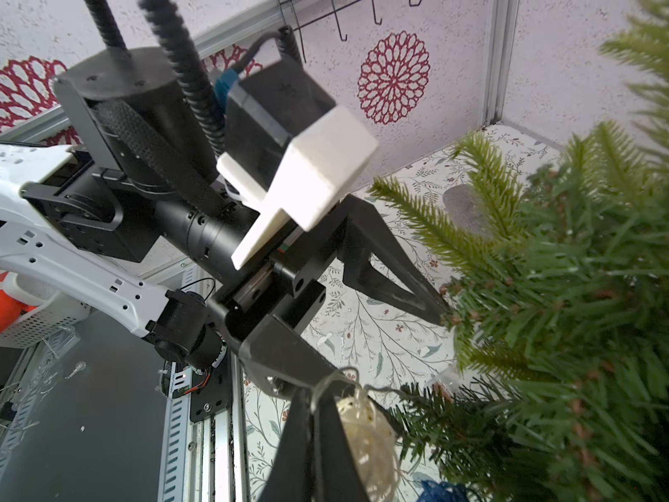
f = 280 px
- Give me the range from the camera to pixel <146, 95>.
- roughly 120 mm
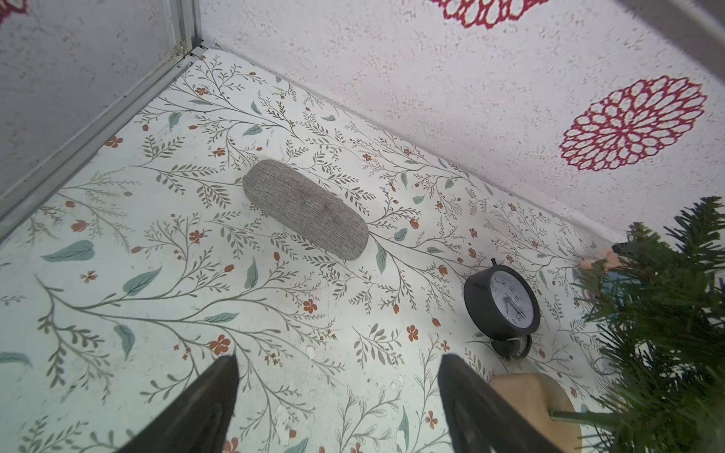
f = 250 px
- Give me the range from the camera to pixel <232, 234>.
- roughly 279 mm
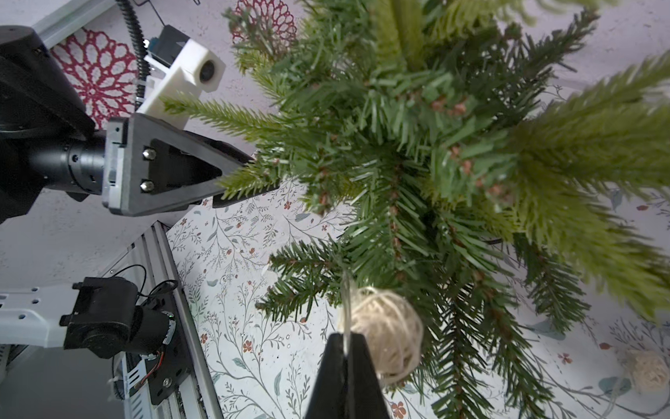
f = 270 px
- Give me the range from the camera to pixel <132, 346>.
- roughly 432 mm
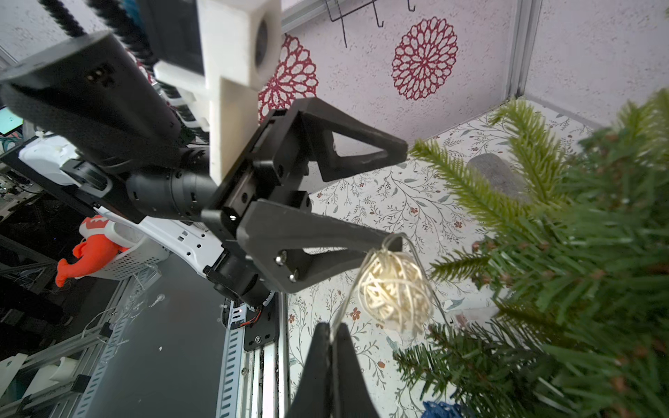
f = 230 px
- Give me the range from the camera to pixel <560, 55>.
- roughly 524 mm
